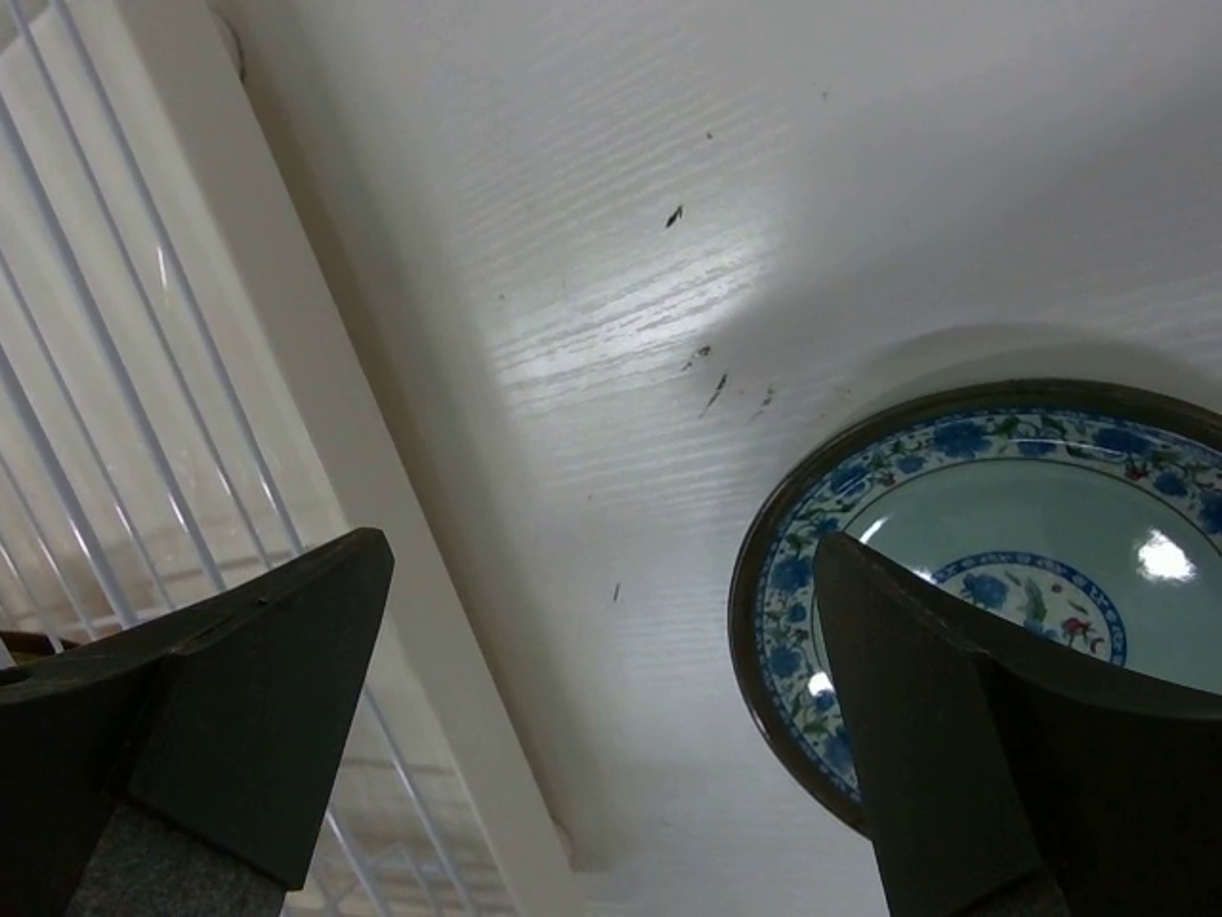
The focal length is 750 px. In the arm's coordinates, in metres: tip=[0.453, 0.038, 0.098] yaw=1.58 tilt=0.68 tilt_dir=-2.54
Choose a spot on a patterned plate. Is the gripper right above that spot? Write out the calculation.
Patterned plate: at (1058, 505)
Where the gripper would land: (723, 439)
Offset right in the picture ≈ 0.087 m
Offset up in the picture ≈ -0.006 m
Picture right, in the arm's axes = (cos(yaw), sin(yaw)) = (cos(1.58), sin(1.58)) = (-0.009, 1.000)
Picture up, in the arm's axes = (-sin(yaw), cos(yaw)) = (-1.000, -0.009)
Move = offset right × picture right + offset up × picture up = 0.087 × (-0.009, 1.000) + (-0.006) × (-1.000, -0.009) = (0.005, 0.087) m
Goal = tip + move = (0.453, 0.038) + (0.005, 0.087) = (0.458, 0.125) m
Distance to move = √(0.005² + 0.087²) = 0.087 m
Lined up (within 0.02 m)? 0.087 ≥ 0.02, so no
